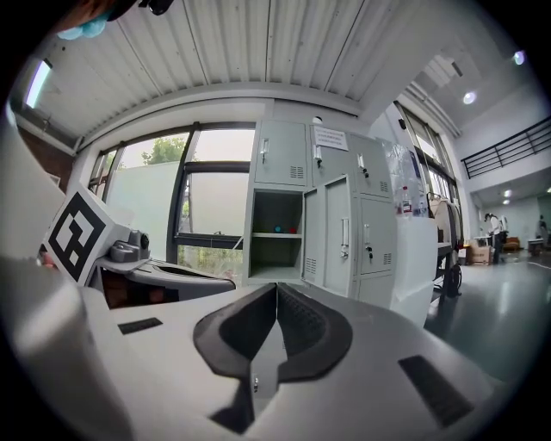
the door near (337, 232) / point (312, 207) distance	171mm
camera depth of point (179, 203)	1245mm
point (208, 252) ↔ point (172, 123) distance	1873mm
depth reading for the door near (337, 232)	438mm
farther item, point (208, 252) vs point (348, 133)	point (208, 252)
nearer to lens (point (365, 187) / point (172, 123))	point (365, 187)
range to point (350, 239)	370mm
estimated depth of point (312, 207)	565mm
